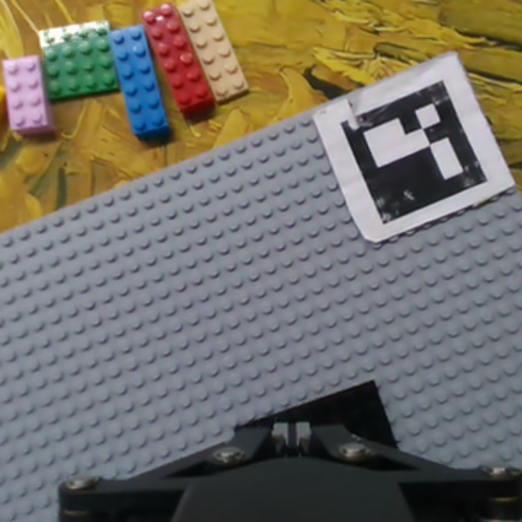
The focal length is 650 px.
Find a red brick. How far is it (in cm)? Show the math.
Position in the image: (179, 58)
Endpoints: (161, 67), (194, 53)
Apparent span = √((194 - 161)² + (67 - 53)²) = 36 px
Real span ≈ 1.6 cm
Distance from the camera = focal length · real span / apparent span = 650 · 1.6 / 36 = 28.9 cm
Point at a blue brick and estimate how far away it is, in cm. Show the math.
Position in the image: (138, 83)
Endpoints: (122, 90), (157, 81)
Apparent span = √((157 - 122)² + (90 - 81)²) = 36 px
Real span ≈ 1.6 cm
Distance from the camera = focal length · real span / apparent span = 650 · 1.6 / 36 = 28.9 cm
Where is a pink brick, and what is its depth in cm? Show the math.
Position in the image: (25, 94)
Endpoints: (21, 58), (34, 135)
Apparent span = √((34 - 21)² + (135 - 58)²) = 78 px
Real span ≈ 3.4 cm
Distance from the camera = focal length · real span / apparent span = 650 · 3.4 / 78 = 28.3 cm
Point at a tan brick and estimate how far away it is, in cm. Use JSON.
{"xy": [210, 47], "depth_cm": 29.5}
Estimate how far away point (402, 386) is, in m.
0.281
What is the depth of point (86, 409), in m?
0.283
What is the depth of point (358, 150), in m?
0.290
